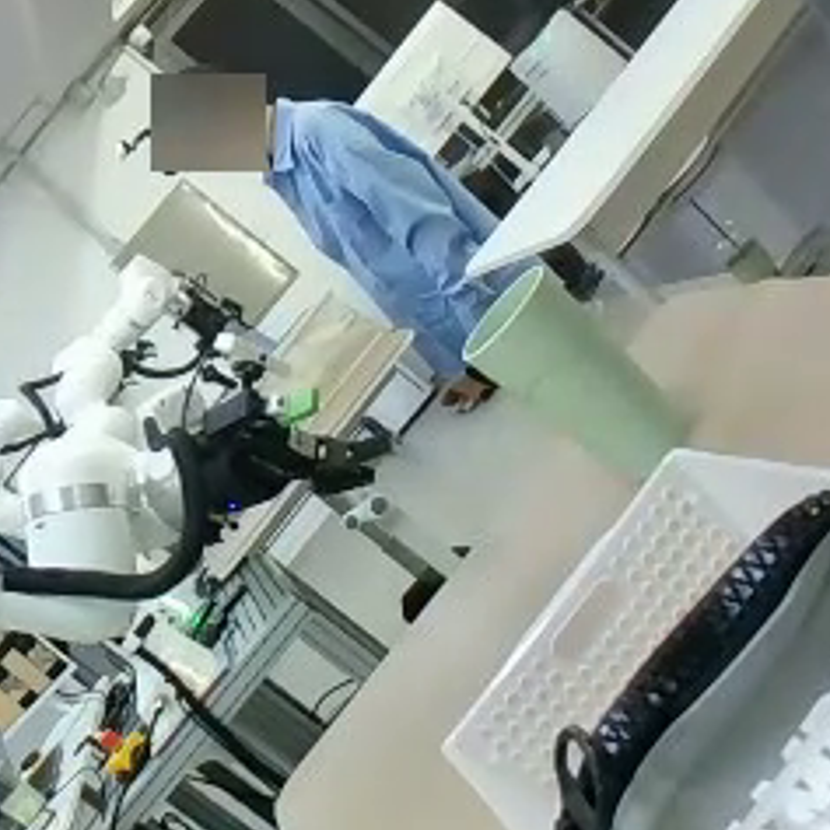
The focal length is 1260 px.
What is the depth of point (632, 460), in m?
0.889
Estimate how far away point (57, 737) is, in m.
2.778
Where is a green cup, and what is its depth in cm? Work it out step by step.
Location: (548, 351)
Endpoints: (543, 418), (614, 346)
Span in pixels = √((614 − 543)² + (418 − 346)²) = 101 px
Physical span ≈ 7.2 cm
Depth = focal length × physical span ÷ span in pixels = 1260 × 7.2 ÷ 101 = 89.8 cm
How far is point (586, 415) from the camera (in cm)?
87.4
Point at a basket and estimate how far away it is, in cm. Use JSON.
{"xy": [807, 803], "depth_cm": 41.3}
